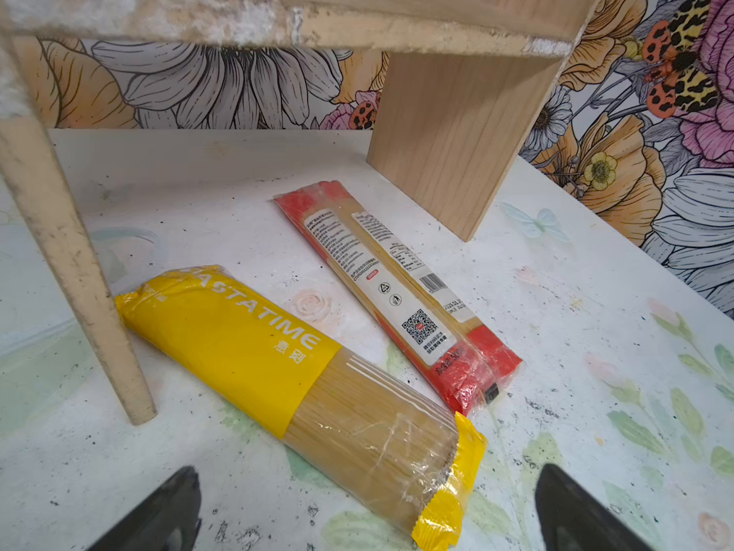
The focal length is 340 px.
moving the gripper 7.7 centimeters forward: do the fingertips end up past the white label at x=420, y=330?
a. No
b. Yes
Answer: a.
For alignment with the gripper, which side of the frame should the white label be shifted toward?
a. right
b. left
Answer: b.
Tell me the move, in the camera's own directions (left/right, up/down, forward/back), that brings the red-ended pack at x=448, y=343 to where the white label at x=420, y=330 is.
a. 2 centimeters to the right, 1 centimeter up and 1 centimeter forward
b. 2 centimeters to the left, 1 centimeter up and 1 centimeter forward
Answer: b.
